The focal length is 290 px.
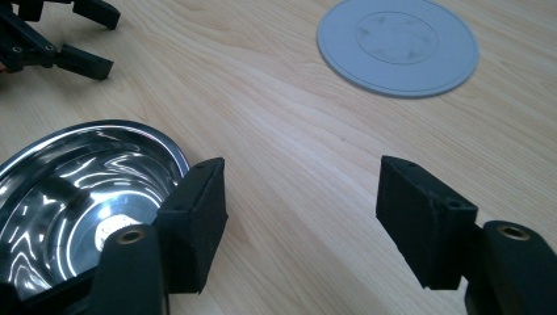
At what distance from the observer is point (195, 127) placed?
0.249 meters

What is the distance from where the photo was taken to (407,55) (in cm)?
28.1

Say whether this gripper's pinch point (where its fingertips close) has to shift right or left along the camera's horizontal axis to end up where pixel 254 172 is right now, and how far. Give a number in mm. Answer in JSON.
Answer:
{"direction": "left", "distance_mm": 28}

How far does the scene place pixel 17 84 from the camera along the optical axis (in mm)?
280

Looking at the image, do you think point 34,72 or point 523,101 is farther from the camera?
point 34,72

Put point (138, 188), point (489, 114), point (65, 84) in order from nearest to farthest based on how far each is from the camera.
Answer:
point (138, 188)
point (489, 114)
point (65, 84)

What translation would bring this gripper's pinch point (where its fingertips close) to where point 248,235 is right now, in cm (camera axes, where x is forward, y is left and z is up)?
(8.9, 2.9, -4.9)

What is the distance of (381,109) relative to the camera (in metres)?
0.253

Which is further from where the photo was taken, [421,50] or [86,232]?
[421,50]

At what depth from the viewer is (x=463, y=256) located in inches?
2.69

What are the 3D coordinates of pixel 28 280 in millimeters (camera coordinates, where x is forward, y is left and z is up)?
(178, 157, -77)

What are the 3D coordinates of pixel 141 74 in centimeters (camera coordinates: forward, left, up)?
(28.4, 13.7, 8.3)

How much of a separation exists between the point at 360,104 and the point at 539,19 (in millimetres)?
237

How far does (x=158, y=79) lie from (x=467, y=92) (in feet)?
0.960

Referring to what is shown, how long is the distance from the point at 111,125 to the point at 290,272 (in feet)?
0.524

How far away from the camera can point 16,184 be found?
187 mm

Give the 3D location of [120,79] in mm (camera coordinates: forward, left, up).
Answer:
(281, 156, 77)

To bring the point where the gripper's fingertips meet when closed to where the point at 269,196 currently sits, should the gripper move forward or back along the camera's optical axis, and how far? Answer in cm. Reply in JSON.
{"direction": "forward", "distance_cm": 10.3}

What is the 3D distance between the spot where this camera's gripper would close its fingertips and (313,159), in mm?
119

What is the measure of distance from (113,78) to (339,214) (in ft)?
0.825

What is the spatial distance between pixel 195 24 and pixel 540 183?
354mm

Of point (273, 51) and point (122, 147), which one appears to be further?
point (273, 51)

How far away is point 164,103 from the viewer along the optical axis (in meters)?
0.264

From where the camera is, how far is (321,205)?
0.691ft

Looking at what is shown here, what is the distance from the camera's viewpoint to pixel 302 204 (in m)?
0.212

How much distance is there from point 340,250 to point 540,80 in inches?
9.99

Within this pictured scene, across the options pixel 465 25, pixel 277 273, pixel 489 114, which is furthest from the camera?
pixel 465 25
